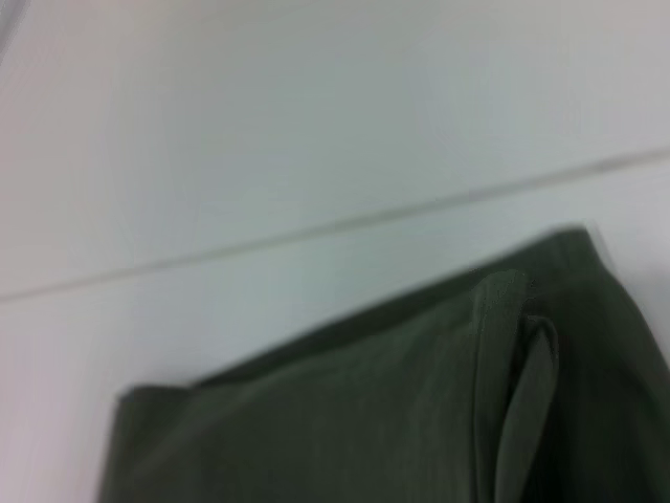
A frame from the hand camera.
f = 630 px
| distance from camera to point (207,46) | 50.8 centimetres. |
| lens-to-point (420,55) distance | 37.4 centimetres. |
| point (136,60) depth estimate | 56.2 centimetres. |
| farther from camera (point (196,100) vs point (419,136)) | Point (196,100). |
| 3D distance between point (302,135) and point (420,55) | 8.6 centimetres. |
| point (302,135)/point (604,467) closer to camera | Point (604,467). |
